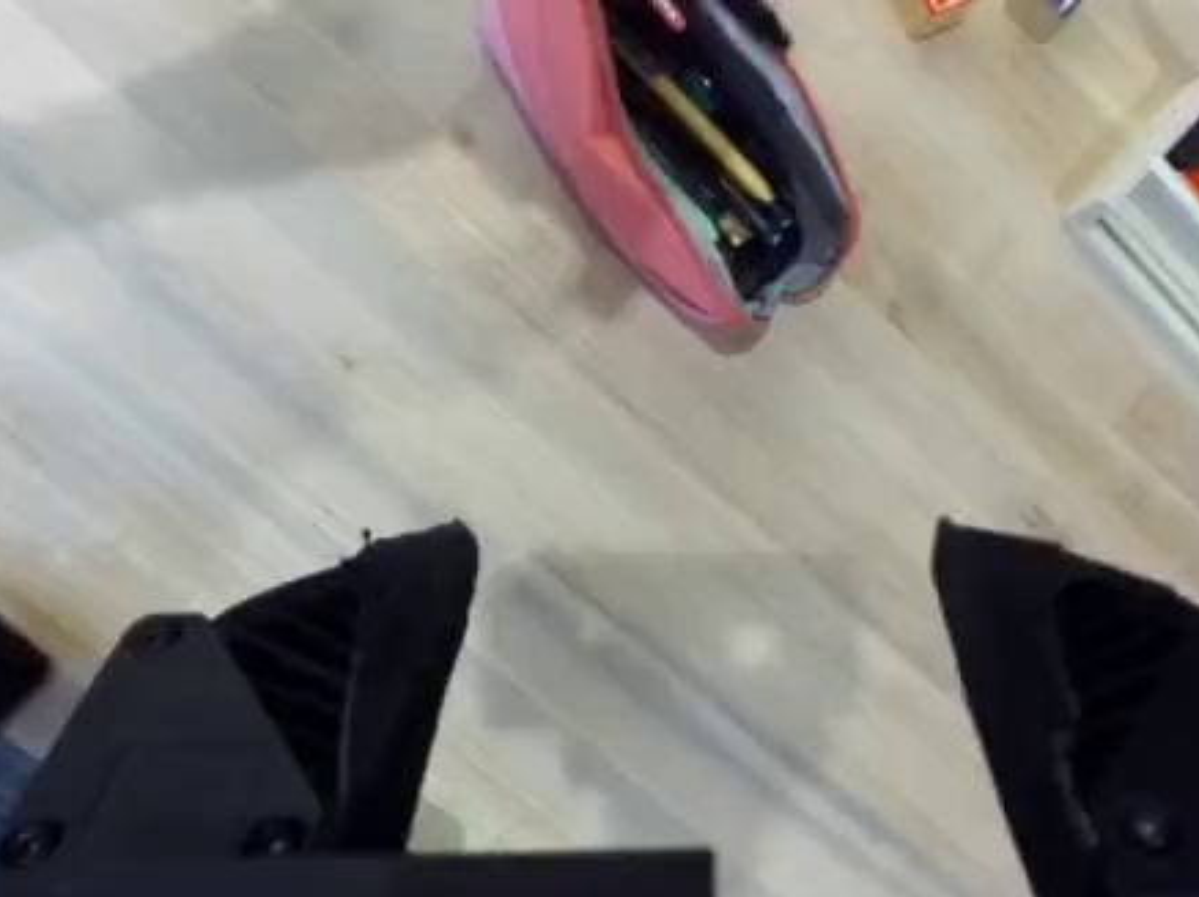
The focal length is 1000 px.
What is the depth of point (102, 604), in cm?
48.8
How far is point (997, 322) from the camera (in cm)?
57.5
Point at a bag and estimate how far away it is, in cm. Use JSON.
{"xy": [720, 204], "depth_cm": 51.5}
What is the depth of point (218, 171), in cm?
49.9
